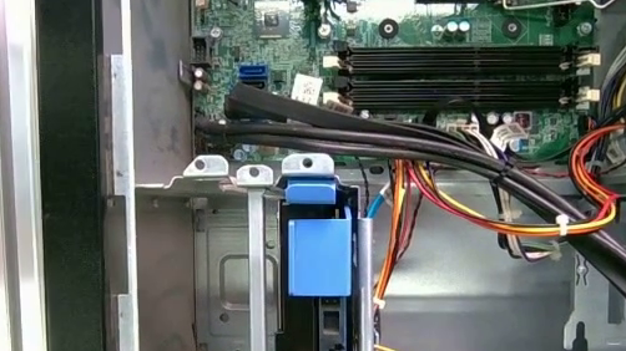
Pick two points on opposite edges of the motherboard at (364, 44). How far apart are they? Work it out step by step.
Real size ≈ 24.2 cm
Endpoints: (192, 44), (592, 44)
Size in the image = 592 - 192 = 400 px
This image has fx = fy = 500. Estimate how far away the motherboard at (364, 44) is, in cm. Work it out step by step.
Distance from the camera = focal length × real size / size in the image = 500 × 24.2 / 400 = 30.2 cm
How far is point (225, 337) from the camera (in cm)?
32.3
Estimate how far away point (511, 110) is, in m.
0.297
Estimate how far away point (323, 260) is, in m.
0.167
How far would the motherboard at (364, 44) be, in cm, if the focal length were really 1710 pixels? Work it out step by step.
Distance from the camera = focal length × real size / size in the image = 1710 × 24.2 / 400 = 103.5 cm
